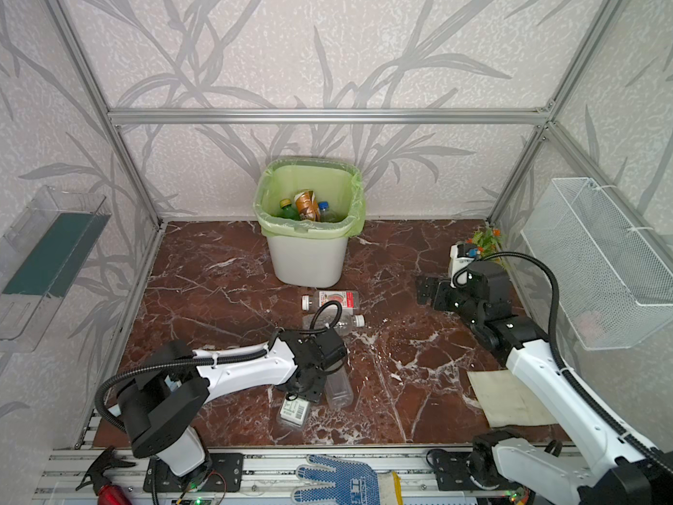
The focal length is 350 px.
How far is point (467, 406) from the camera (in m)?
0.844
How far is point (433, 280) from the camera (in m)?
0.740
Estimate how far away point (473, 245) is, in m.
0.727
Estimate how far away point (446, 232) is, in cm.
121.1
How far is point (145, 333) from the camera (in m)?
0.968
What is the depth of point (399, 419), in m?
0.823
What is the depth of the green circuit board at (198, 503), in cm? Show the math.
Edges: (180, 503), (217, 503)
True size: about 7.6 cm
Apparent size = 217 - 180 = 37 px
Distance from the camera = focal length * true size / apparent size = 350 * 7.6 / 37 = 71.9 cm
